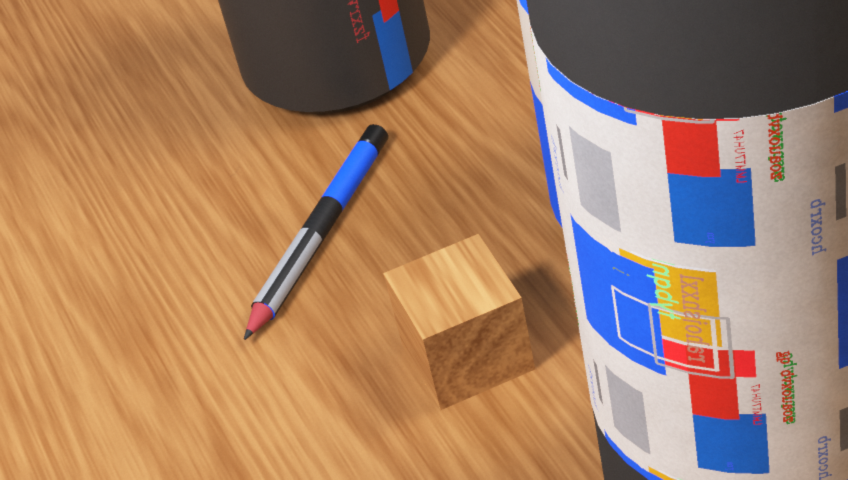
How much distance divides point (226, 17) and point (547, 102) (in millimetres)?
235

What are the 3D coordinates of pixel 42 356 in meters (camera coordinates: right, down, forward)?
(-0.109, 0.033, 0.515)

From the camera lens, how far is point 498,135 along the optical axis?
0.550 meters

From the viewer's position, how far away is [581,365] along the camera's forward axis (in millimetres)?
477

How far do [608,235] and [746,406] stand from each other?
4.8 centimetres

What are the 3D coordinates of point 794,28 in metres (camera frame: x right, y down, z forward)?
(0.061, -0.035, 0.298)

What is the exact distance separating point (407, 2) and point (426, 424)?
149 millimetres

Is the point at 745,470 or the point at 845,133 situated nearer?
the point at 845,133

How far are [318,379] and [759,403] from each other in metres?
0.160

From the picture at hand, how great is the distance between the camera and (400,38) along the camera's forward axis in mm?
559

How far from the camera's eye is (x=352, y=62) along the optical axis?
1.811 feet

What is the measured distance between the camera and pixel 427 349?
0.458m

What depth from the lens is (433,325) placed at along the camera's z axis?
0.458 meters

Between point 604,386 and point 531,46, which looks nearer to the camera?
point 604,386

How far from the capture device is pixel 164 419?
48.9 centimetres

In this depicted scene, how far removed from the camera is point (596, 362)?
1.269ft

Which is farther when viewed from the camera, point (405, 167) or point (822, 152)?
point (405, 167)
